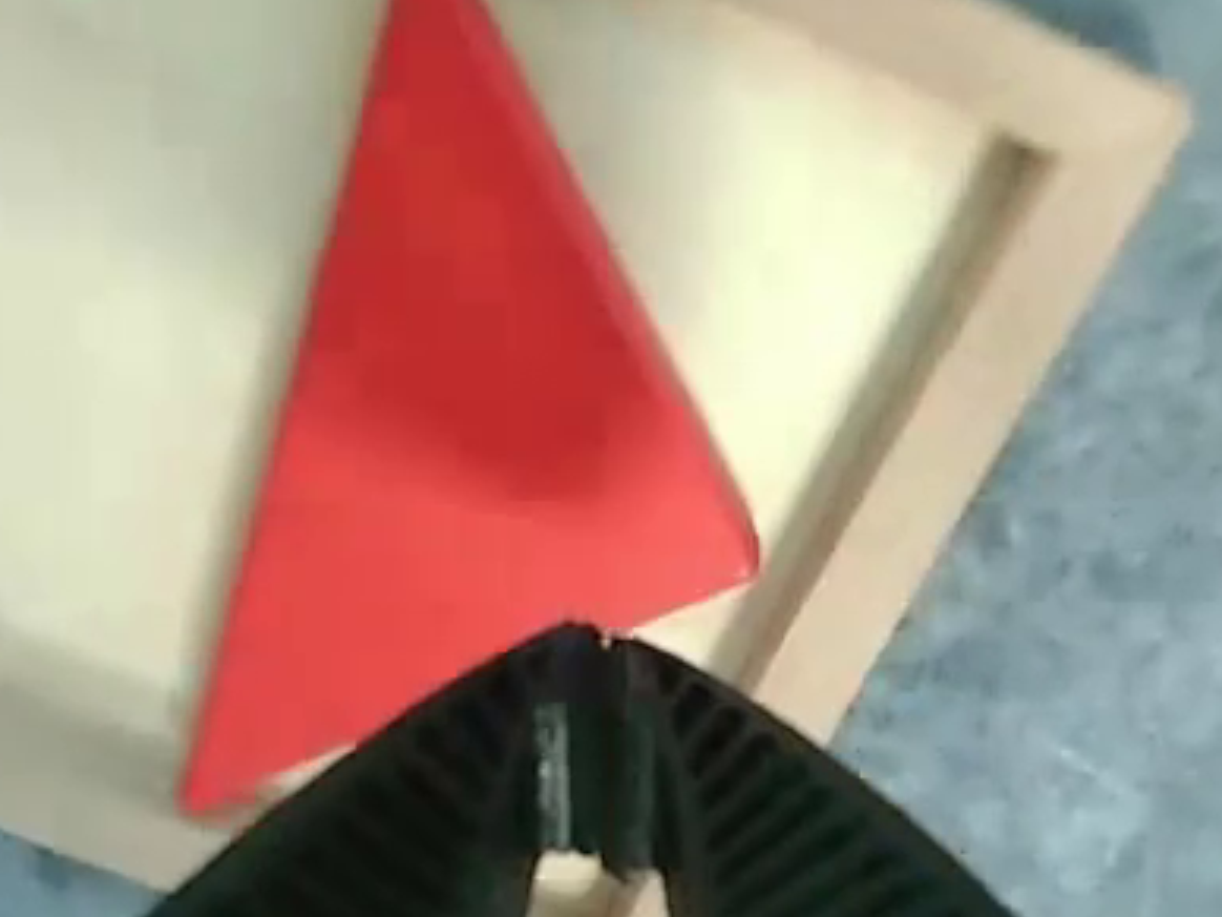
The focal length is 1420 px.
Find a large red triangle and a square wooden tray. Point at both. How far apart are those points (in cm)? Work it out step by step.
Large red triangle: pixel (467, 367), depth ≈ 13.8 cm
Square wooden tray: pixel (848, 20), depth ≈ 12.2 cm
Gap in the image plane ≈ 4.6 cm
Depth gap = 13.8 - 12.2 = 1.6 cm
Total distance = √(gap in the image plane² + depth gap²) = √(4.6² + 1.6²) = 4.9 cm
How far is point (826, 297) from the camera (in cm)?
13.8
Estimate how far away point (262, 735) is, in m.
0.15
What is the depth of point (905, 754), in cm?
15.7
